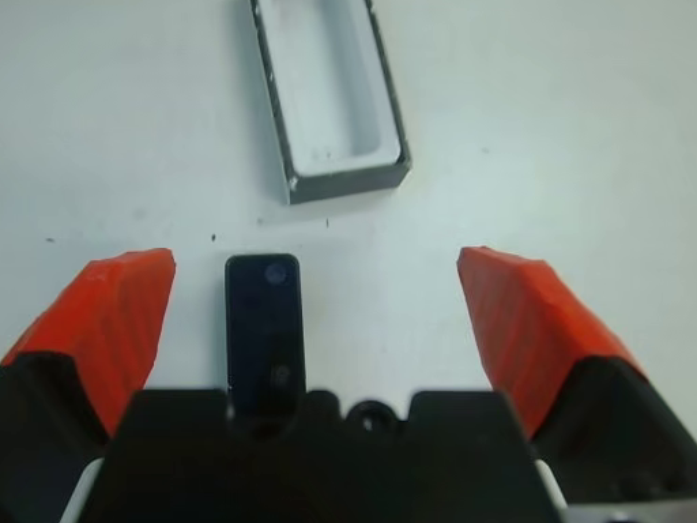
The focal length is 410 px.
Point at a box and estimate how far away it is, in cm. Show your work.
Pixel: (326, 72)
Opposite edges: (265, 78), (384, 55)
Apparent size = √((384 − 265)² + (78 − 55)²) = 121 px
Physical size ≈ 4.8 cm
Depth = focal length × physical size / apparent size = 410 × 4.8 / 121 = 16.3 cm
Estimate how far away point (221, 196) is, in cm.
16.5
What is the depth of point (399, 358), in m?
0.16
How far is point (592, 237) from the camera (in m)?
0.17
